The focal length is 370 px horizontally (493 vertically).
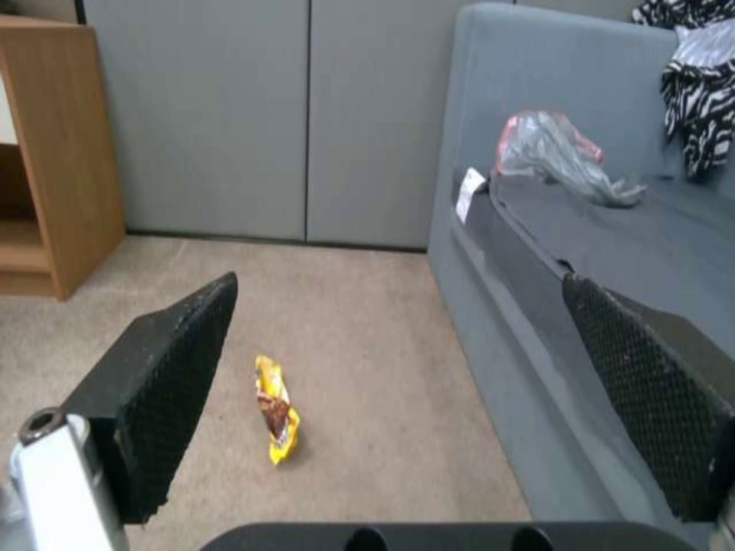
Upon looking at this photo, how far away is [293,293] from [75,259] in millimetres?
533

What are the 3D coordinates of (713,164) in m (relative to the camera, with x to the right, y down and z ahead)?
(0.822, -0.197, 0.875)

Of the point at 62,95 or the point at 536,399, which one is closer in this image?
the point at 536,399

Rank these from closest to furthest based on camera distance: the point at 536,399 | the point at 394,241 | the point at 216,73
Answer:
the point at 536,399, the point at 216,73, the point at 394,241

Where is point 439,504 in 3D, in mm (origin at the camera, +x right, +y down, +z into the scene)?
(115, 272, 585)

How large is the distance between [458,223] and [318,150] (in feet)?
1.616

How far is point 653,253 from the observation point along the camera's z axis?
0.559 m

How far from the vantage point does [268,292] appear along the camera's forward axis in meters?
0.986

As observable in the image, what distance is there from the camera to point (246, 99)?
1059mm

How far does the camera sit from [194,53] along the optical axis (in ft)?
3.286

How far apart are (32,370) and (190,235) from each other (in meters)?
0.539

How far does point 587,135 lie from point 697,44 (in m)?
0.289

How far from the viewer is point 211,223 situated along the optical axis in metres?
1.190

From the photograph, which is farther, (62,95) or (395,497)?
(62,95)

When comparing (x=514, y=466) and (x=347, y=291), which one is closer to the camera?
(x=514, y=466)

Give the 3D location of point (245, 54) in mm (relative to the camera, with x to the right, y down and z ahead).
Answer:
(-330, -449, 1014)

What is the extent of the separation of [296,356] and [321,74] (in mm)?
607

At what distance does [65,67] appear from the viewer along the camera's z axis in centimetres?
85.3

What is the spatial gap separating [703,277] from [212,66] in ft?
3.649

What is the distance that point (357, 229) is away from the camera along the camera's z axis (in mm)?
1248

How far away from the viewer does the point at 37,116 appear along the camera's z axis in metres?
0.775

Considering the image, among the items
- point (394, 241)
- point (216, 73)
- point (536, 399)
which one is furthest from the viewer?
point (394, 241)

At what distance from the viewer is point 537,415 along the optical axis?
1.903 ft
